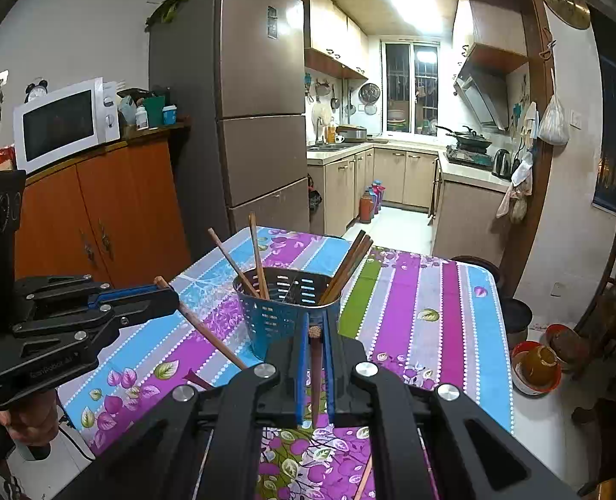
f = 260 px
between the spot at <417, 382> and the spot at <509, 280> which is further from camera
Use a full sentence.
Answer: Out of the spot at <417, 382> and the spot at <509, 280>, the one further from the camera is the spot at <509, 280>.
Which lies at a shorter distance from the camera: the spot at <420, 46> or the spot at <415, 278>? Use a full sentence.
Answer: Comparing how far the spot at <420, 46> and the spot at <415, 278> are from the camera, the nearer is the spot at <415, 278>.
From the camera's point of view, how much farther is the spot at <403, 41> than the spot at <136, 311>? Use a full sentence.
Answer: Measured from the camera, the spot at <403, 41> sits behind the spot at <136, 311> by 2313 millimetres.
What is the Euclidean distance between the spot at <415, 278> and the spot at <417, 382>? Use a full sentence.
Answer: A straight line from the spot at <415, 278> to the spot at <417, 382> would be 295 millimetres long.
